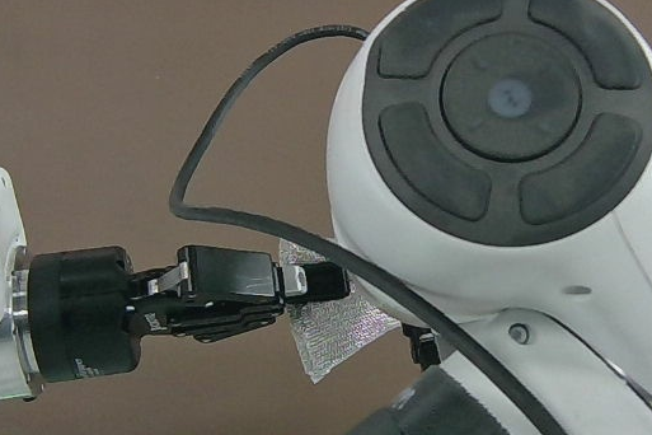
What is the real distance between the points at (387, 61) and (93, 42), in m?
0.755
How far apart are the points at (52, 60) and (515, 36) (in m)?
0.780
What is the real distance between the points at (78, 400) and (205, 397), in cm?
12.3
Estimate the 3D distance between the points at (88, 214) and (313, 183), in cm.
22.2
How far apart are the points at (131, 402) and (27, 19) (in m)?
0.398
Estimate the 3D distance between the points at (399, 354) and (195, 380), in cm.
20.0
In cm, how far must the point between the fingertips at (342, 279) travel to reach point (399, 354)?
32.5
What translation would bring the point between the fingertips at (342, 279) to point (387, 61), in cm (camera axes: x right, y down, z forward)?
3.2, -7.3, -32.9
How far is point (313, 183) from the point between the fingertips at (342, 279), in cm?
34.5
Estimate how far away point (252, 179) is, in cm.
86.3
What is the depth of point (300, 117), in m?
0.873
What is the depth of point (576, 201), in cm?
19.0
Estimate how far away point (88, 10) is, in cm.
88.2
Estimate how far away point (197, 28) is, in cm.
88.2
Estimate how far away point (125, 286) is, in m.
0.482
